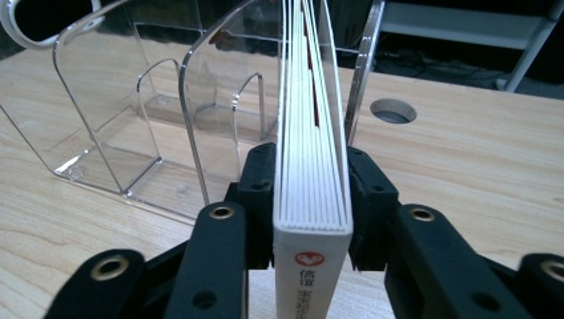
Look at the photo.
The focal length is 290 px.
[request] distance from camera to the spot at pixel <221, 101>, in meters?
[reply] 0.172 meters
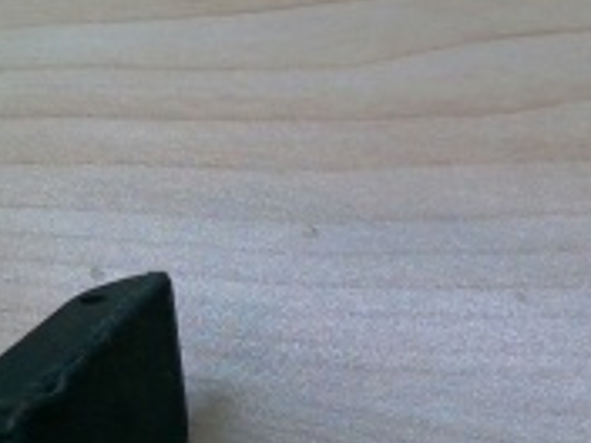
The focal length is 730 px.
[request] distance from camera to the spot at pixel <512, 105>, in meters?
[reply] 0.124 meters
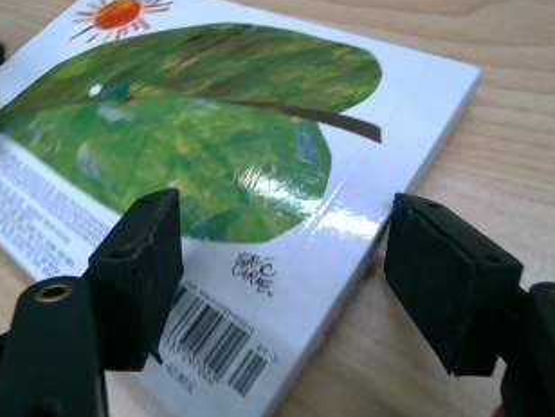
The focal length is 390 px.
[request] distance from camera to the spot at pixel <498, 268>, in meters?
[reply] 0.065 meters
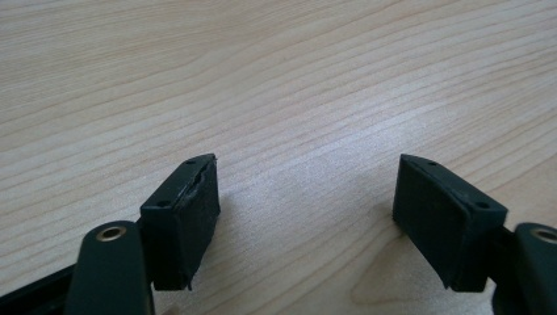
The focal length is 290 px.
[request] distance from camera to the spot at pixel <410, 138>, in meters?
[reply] 0.123 meters
